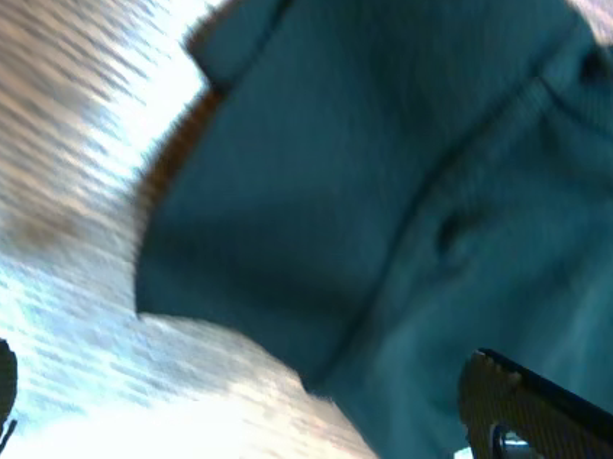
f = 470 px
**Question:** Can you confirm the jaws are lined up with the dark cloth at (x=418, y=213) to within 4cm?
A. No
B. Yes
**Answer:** A. No

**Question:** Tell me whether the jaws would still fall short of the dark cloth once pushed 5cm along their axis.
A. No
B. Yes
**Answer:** B. Yes

